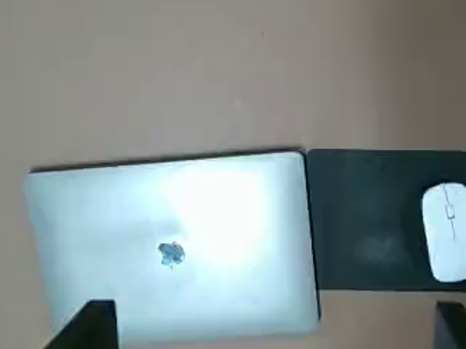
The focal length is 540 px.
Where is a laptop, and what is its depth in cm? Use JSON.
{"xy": [196, 244], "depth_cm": 59.6}
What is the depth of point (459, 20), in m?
0.554
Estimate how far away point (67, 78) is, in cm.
57.0
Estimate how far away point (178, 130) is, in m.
0.580
